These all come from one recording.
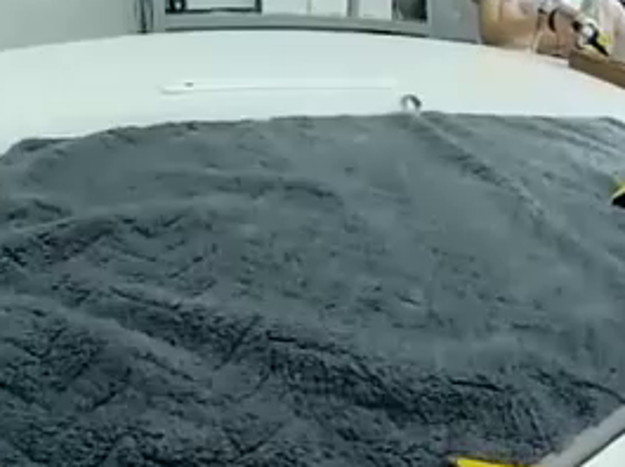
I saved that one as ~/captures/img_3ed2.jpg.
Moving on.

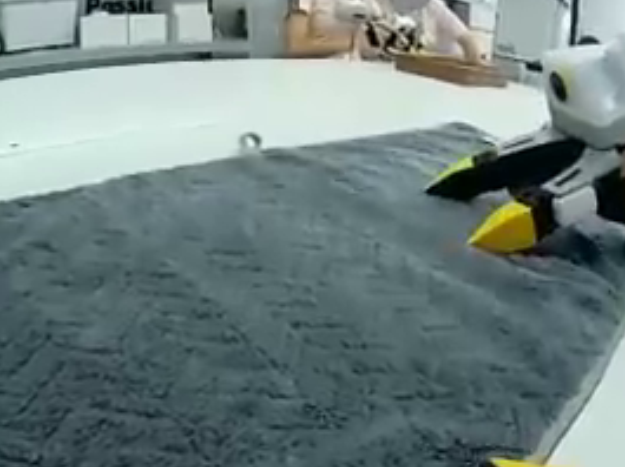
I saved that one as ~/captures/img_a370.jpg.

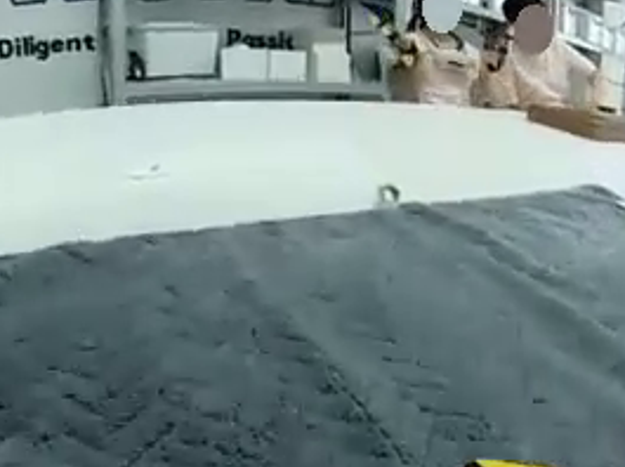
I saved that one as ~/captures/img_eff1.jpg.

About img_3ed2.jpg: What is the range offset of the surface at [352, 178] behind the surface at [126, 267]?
approximately 10.7 cm
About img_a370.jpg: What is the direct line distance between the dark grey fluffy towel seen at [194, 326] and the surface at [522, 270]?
approximately 20.5 cm
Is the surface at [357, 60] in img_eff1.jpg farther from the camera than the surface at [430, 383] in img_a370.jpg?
yes
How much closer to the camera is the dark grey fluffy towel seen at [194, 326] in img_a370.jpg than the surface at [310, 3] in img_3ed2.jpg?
219.4 cm
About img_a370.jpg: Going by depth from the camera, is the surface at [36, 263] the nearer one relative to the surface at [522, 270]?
yes
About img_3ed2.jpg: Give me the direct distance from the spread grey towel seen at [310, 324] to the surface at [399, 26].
approximately 267.6 cm
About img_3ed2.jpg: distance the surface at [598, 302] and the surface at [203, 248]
approximately 18.4 cm
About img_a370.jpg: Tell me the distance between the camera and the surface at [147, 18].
approximately 235.1 cm
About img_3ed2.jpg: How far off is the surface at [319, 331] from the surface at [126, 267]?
approximately 8.2 cm
